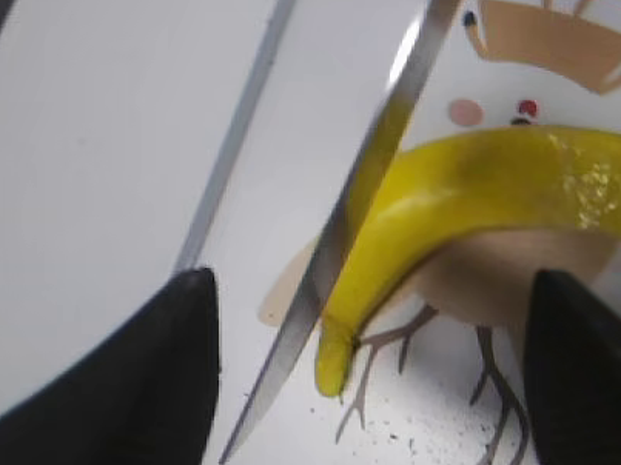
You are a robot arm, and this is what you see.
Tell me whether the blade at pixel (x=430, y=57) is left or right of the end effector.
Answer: Right
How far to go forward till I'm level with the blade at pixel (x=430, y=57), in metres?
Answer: About 0.182 metres
